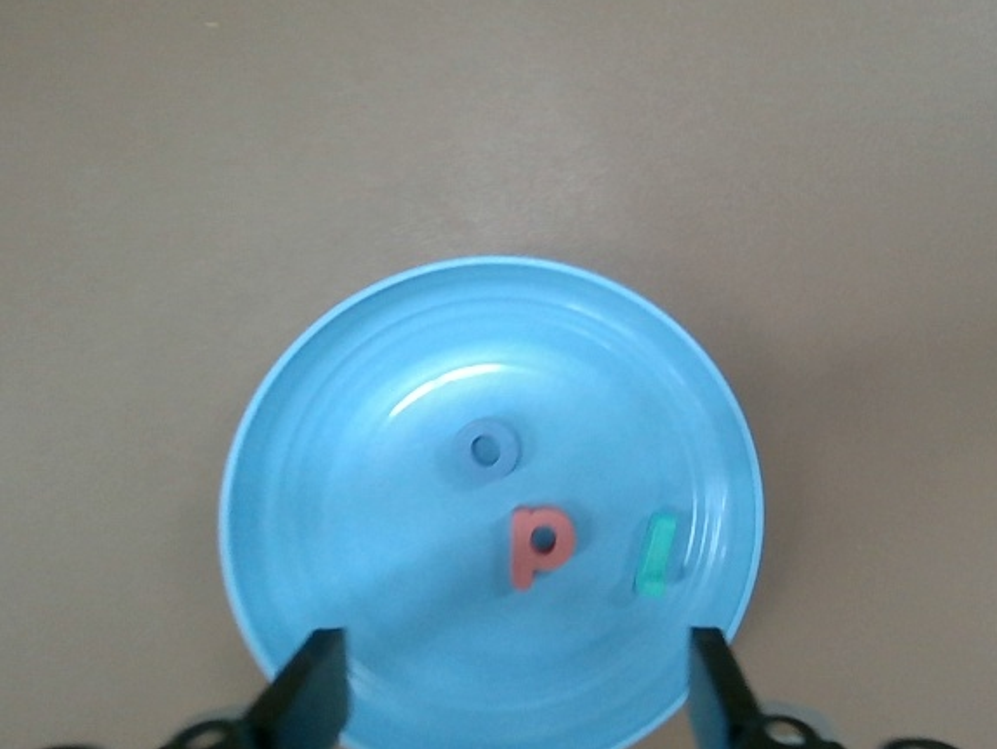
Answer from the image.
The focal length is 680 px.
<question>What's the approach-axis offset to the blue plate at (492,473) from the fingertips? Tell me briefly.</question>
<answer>Roughly 10.1 cm ahead of the tips.</answer>
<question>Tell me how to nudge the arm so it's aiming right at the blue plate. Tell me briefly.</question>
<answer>Approximately 1.7 cm left and 2.3 cm up.</answer>
